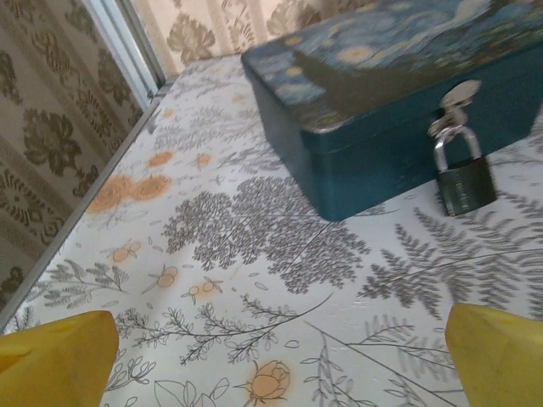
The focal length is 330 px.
(1) From the camera, how far is the surface at (247,373) in mm? Digits only.
Solution: 162
(2) is the camera less than 800 millimeters away from the surface at (174,114)
Solution: Yes.
(3) Is the surface at (142,96) out past 670 millimeters from the camera?
Solution: No.
(4) At what distance from the camera does the surface at (312,141) appear in mm? Digits only.
Solution: 168
(5) Between the surface at (247,373) and the surface at (312,141), how far is it in mm? Digits only.
Solution: 120
